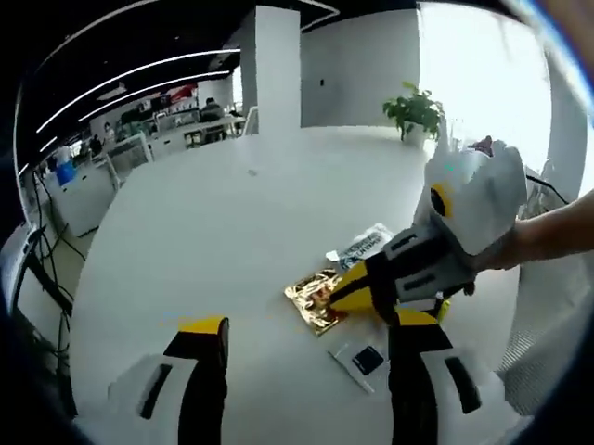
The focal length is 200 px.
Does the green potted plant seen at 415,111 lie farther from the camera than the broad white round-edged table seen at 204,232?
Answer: yes
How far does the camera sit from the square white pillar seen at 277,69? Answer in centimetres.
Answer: Its depth is about 214.4 centimetres.
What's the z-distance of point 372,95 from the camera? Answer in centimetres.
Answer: The depth is 222.0 centimetres.
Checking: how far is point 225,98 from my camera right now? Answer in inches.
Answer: About 167.6 inches.
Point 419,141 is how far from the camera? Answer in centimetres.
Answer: It's 82.3 centimetres away.
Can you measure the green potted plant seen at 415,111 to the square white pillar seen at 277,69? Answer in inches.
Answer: It's about 90.2 inches.
